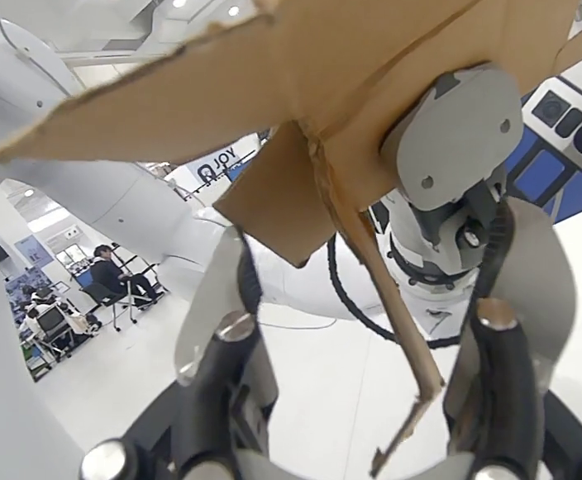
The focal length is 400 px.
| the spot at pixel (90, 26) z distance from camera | 202.2 inches. |
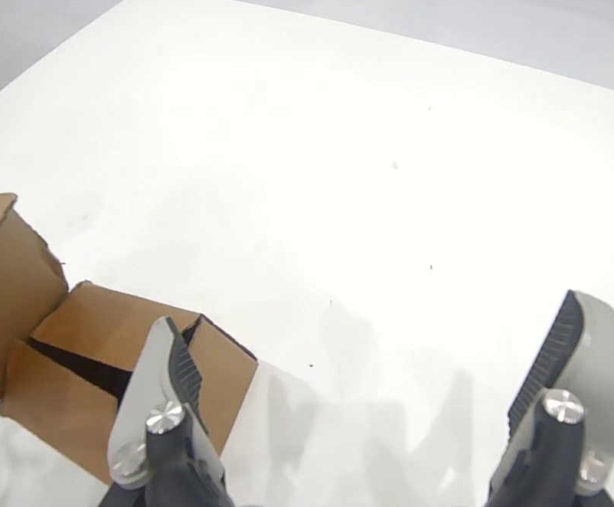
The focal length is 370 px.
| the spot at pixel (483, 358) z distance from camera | 8.7 inches. |
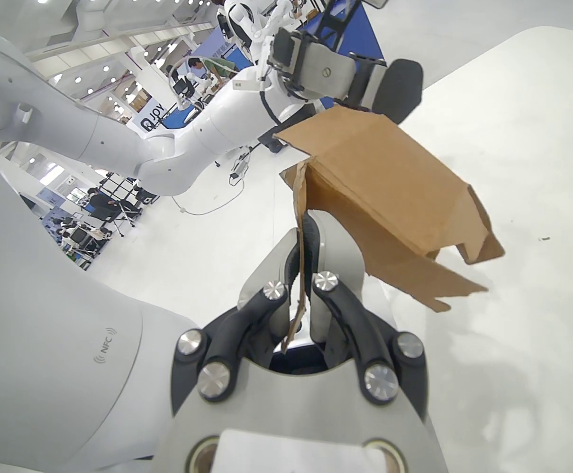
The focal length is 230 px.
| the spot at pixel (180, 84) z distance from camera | 147.4 inches. |
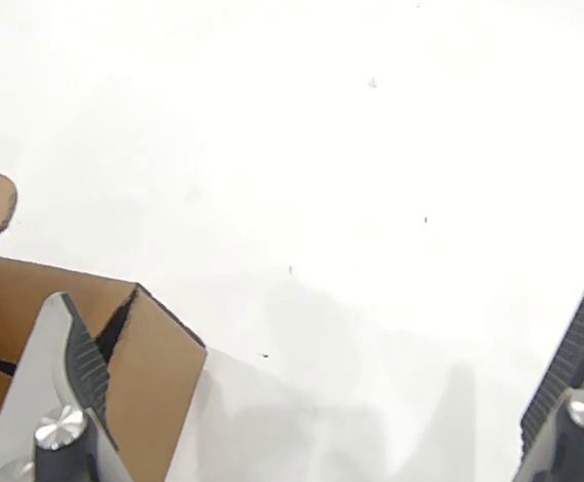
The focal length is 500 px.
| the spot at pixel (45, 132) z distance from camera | 13.1 inches. |
